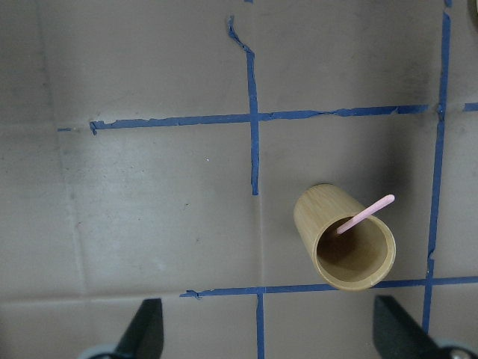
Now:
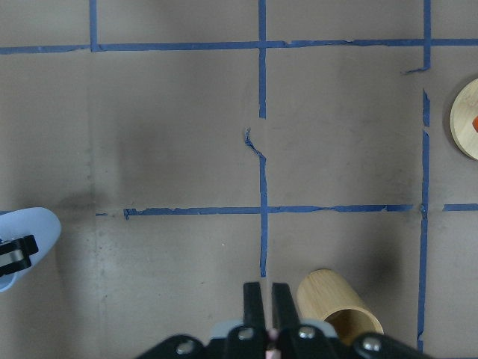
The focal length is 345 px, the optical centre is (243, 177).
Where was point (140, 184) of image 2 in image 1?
[105, 91]
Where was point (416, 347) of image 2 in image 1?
[426, 266]
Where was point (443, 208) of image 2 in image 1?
[463, 108]
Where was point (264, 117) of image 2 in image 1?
[250, 1]
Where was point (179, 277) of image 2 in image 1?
[160, 198]
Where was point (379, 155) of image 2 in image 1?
[389, 45]
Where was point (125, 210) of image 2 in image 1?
[91, 123]
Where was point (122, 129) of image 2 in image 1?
[78, 22]
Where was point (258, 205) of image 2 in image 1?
[247, 111]
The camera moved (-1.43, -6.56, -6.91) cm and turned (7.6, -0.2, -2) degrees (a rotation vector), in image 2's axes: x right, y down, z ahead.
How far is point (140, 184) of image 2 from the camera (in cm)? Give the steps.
Same point in image 1: (105, 91)
Lens distortion: small
Corrected for the turn = (105, 91) rotated by (-7.6, 0.2, 2) degrees = (112, 134)
Disparity in y = 134 − 184 = -50 px
Pixels from centre = 134 − 177 = -43 px
Depth = (focal length × move down − pixels from centre × move ahead) / disparity = (345 × (-6.56) − (-43) × (-6.91)) / (-50) = (-2263.2 − 297.13) / (-50) = -2560.33 / (-50) = 51.2 cm
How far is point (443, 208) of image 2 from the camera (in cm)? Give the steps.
Same point in image 1: (463, 108)
Lens distortion: small
Corrected for the turn = (463, 108) rotated by (-7.6, 0.2, 2) degrees = (463, 162)
Disparity in y = 162 − 208 = -46 px
Pixels from centre = 162 − 177 = -15 px
Depth = (focal length × move down − pixels from centre × move ahead) / disparity = (345 × (-6.56) − (-15) × (-6.91)) / (-46) = (-2263.2 − 103.65) / (-46) = -2366.85 / (-46) = 51.5 cm
